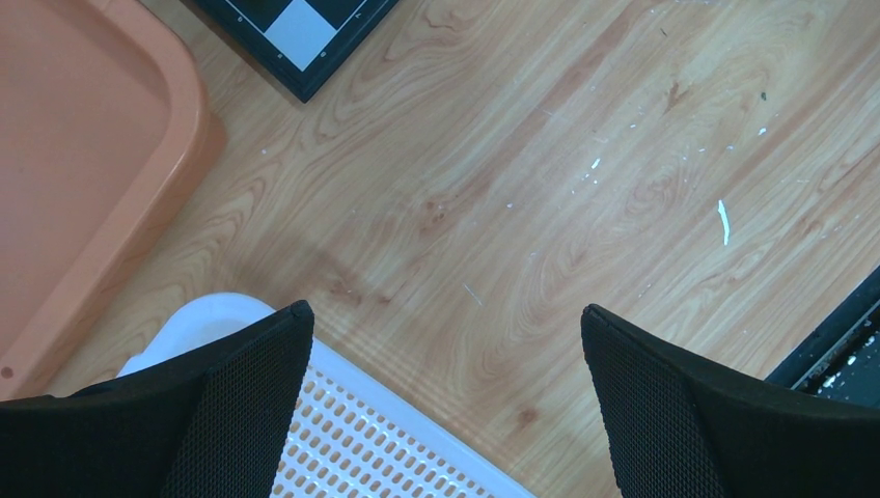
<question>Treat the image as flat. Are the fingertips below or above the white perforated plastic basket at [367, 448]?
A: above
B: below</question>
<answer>A: above</answer>
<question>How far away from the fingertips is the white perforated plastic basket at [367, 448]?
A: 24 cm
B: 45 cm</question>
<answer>A: 24 cm</answer>
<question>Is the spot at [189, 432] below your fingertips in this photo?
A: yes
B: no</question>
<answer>A: yes</answer>
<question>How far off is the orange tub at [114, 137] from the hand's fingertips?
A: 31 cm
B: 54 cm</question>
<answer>A: 31 cm</answer>
